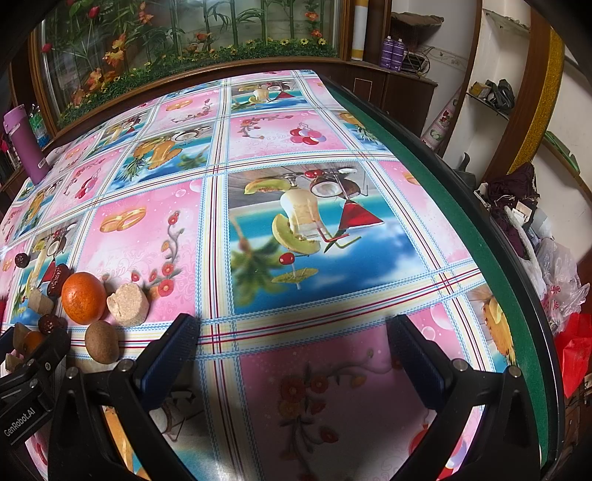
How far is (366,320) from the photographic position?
0.11 metres

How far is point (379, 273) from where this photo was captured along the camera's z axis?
0.429 ft

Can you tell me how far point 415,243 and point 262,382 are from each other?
13.2 cm

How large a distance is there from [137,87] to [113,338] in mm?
1327

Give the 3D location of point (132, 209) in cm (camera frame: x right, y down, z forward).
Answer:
(-14.3, -3.6, 16.4)

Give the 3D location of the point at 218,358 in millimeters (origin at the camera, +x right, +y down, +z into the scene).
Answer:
(-38, 54, 101)

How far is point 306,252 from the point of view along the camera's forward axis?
0.460 feet

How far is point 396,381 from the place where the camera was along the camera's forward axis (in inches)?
3.66

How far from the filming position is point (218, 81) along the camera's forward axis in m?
0.36

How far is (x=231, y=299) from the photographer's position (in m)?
0.12

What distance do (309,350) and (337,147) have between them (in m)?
0.20

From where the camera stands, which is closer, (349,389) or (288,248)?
(349,389)

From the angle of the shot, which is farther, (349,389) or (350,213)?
(350,213)

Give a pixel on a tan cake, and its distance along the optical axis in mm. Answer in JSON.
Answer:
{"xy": [127, 303], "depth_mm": 102}

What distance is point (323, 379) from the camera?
0.10 metres

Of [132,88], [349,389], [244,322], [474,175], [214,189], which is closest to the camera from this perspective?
[349,389]

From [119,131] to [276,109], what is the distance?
311mm

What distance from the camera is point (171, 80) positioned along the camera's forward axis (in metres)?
0.75
